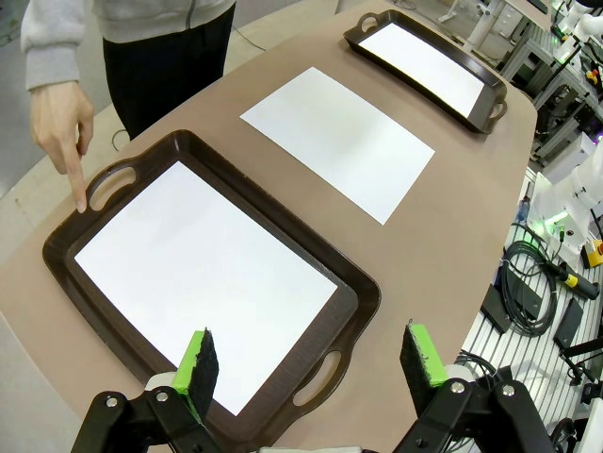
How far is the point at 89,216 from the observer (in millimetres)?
418

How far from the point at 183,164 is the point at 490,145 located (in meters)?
0.623

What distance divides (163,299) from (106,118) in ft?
5.357

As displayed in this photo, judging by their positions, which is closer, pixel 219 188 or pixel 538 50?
pixel 219 188

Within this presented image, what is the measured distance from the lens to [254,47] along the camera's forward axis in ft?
6.740

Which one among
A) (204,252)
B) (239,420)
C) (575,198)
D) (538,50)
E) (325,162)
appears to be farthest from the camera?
(538,50)

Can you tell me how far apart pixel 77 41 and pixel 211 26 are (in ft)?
1.325

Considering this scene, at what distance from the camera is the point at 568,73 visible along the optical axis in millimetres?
1440

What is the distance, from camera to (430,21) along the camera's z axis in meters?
2.719

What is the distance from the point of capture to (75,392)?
0.329 metres

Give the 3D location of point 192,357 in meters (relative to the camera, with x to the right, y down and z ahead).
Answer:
(-0.038, 0.046, 0.111)

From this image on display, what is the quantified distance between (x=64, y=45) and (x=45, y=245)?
10.43 inches

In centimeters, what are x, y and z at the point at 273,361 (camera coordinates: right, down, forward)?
(-3.2, 16.5, 39.5)

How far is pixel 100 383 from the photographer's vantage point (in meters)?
0.343

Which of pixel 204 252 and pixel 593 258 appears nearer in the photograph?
pixel 204 252

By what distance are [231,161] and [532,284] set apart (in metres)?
0.741

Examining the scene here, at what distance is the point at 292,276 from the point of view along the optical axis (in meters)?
0.446

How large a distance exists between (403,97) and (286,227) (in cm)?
40.5

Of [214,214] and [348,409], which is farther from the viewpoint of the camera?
[214,214]

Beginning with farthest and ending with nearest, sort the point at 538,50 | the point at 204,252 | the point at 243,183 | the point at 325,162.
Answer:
the point at 538,50 > the point at 325,162 > the point at 243,183 > the point at 204,252

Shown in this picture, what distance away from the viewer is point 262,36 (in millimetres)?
2126

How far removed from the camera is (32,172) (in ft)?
4.481

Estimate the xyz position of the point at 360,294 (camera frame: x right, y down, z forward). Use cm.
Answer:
(8.2, 9.0, 44.5)
